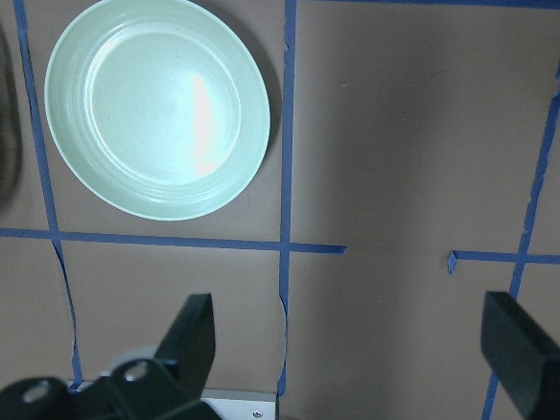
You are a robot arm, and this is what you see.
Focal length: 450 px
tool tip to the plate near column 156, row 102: 0.31 meters
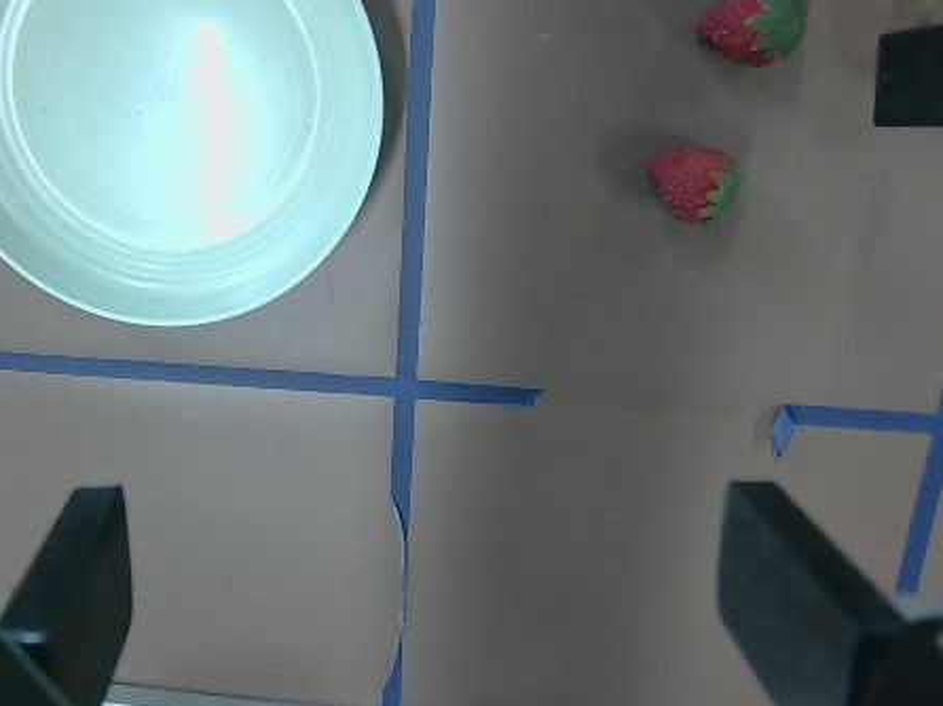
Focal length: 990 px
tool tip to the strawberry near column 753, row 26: 0.28 meters
